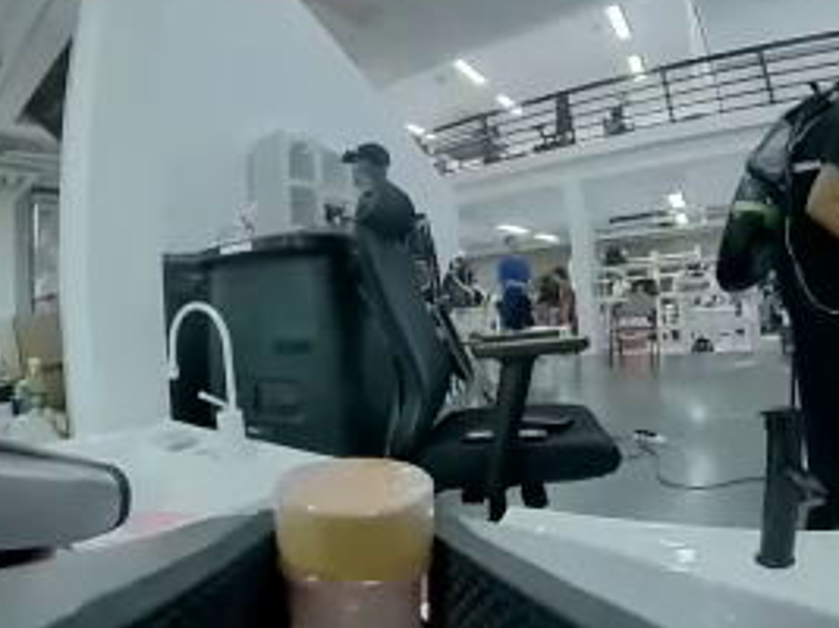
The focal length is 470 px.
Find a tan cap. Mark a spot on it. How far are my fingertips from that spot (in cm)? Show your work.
Where the fingertips would meet: at (328, 517), depth ≈ 10.7 cm
Tan cap: at (350, 525), depth ≈ 8.4 cm
Ahead = object depth − fingertip depth = 8.4 − 10.7 = -2.3 cm
Right of the fingertips ≈ 0.6 cm
Down from the fingertips ≈ -0.9 cm
Distance = √(ahead² + right² + down²) = √((-2.3)² + 0.6² + (-0.9)²) = 2.5 cm
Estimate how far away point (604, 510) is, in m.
1.508
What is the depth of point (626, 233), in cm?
503.9
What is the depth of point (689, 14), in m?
4.668
